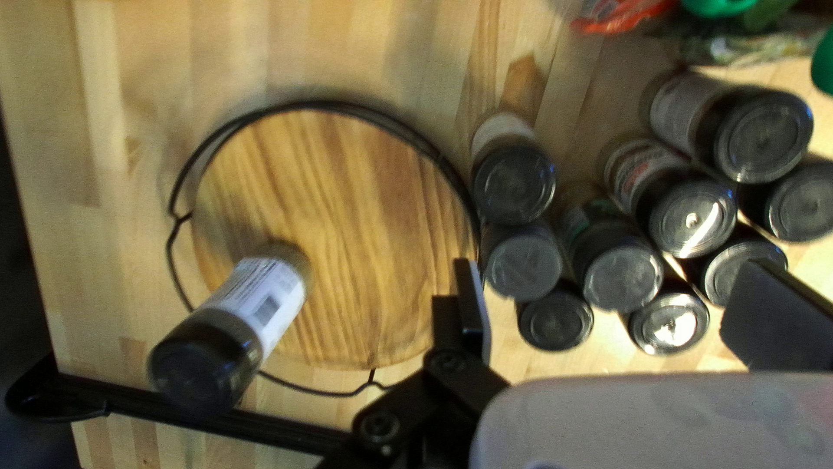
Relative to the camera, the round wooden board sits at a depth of 33.3 cm.
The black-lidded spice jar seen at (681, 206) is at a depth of 23.1 cm.
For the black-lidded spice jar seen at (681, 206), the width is 4.0 cm.
